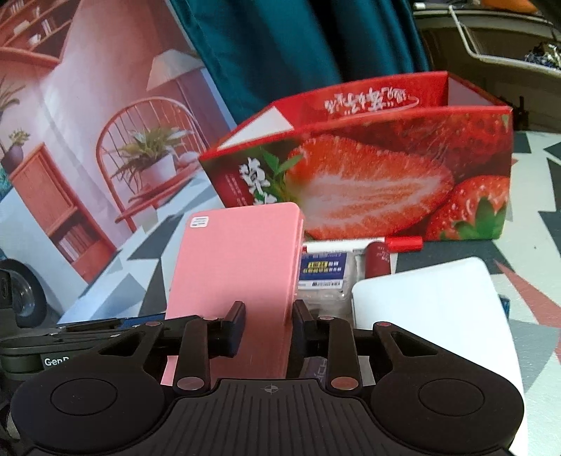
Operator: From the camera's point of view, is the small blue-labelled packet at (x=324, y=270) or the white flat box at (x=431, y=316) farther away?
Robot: small blue-labelled packet
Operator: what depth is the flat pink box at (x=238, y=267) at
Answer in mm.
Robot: 154
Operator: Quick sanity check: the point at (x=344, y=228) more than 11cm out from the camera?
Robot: yes
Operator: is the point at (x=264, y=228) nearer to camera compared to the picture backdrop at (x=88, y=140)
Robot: yes
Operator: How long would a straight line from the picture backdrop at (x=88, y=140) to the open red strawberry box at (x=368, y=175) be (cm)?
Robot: 95.1
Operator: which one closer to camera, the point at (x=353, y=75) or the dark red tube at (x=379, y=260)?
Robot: dark red tube at (x=379, y=260)
